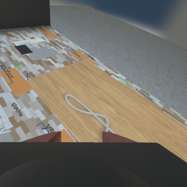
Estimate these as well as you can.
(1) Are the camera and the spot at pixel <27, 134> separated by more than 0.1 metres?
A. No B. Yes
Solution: B
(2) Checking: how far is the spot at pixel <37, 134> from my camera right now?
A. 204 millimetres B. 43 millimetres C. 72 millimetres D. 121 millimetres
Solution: A
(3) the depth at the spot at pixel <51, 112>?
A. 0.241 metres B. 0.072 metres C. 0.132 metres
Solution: A
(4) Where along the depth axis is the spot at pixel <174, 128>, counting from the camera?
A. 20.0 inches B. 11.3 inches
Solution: B
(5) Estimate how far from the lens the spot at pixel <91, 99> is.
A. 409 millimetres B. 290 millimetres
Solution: B
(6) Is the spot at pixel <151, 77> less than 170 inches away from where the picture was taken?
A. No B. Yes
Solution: B
